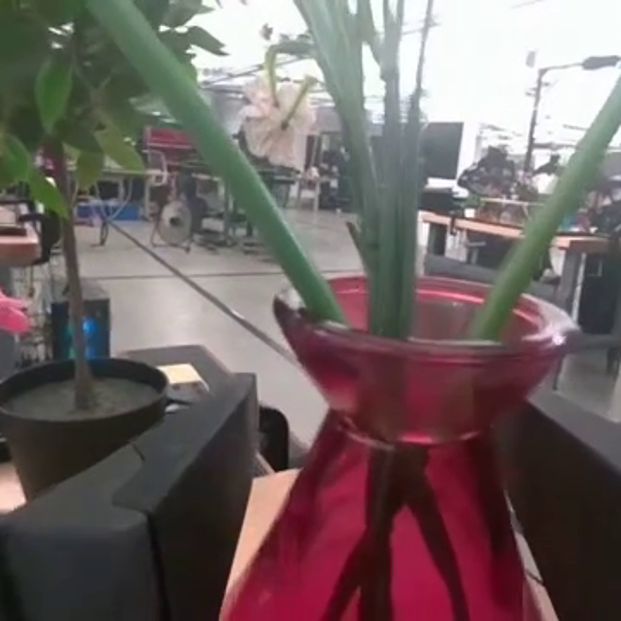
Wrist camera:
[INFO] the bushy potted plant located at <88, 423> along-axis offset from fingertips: 8.6 in
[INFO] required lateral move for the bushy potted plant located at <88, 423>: left
